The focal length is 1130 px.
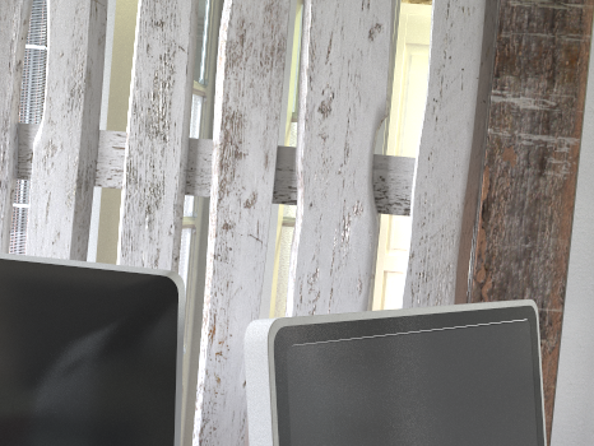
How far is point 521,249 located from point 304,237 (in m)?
0.44

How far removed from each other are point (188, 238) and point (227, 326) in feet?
4.62

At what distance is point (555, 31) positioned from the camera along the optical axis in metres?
2.15

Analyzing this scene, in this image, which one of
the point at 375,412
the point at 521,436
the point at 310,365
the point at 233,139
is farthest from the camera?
the point at 233,139

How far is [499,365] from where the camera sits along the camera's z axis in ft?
3.71

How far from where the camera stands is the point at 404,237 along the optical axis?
5.75 meters

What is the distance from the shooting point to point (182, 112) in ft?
7.70

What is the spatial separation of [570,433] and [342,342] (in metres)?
1.39

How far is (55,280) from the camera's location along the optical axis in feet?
3.87

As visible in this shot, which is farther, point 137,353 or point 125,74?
point 125,74

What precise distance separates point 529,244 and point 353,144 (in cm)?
41

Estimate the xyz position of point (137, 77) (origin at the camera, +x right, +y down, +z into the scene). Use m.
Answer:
(-0.33, -0.30, 2.36)

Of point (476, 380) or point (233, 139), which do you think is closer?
point (476, 380)

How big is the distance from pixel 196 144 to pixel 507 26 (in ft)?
2.23

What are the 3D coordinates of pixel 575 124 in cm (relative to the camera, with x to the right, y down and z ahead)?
(54, -19, 215)

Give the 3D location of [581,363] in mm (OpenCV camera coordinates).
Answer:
(553, 274, 2153)

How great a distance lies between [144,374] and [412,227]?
116 cm

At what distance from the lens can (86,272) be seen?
1.17 meters

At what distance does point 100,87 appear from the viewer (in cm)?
240

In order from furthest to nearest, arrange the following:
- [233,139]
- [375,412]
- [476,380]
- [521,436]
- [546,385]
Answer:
1. [233,139]
2. [546,385]
3. [521,436]
4. [476,380]
5. [375,412]

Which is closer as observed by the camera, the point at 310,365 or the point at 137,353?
the point at 310,365

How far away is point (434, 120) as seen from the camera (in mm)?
2245

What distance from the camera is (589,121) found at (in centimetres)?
214
